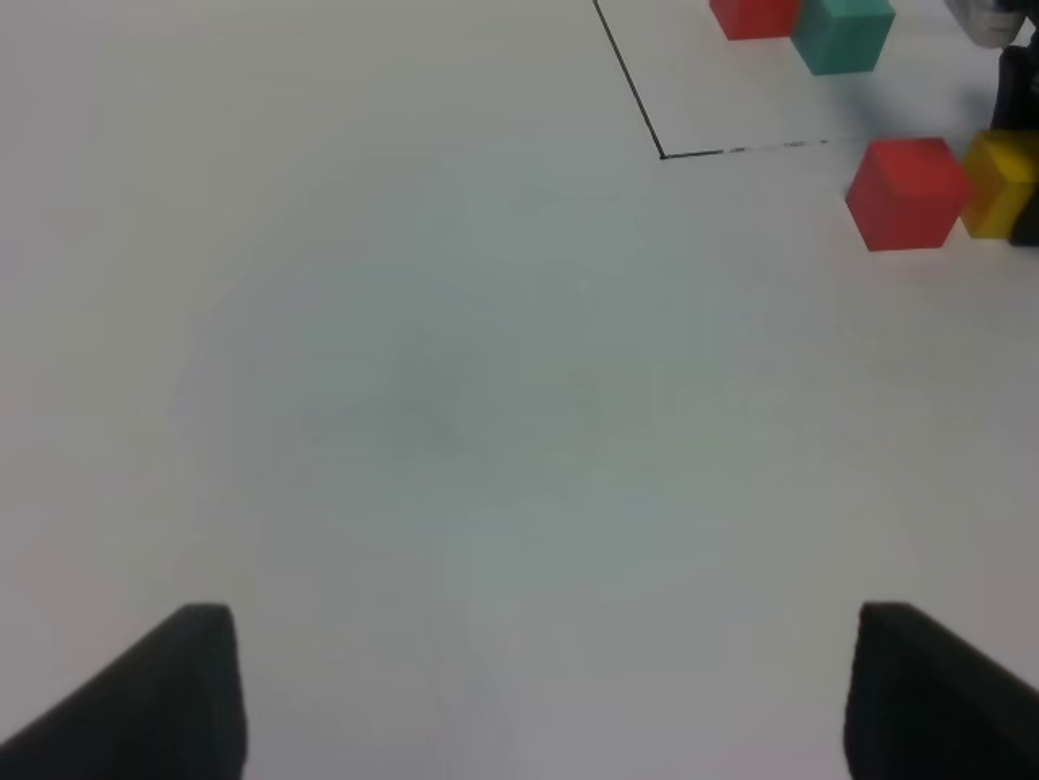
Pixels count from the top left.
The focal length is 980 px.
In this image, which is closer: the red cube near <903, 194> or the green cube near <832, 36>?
the red cube
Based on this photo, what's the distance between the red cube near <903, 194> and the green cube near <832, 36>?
14.1 centimetres
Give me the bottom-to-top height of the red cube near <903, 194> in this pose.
3.5 centimetres
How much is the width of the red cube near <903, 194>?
5.8 centimetres
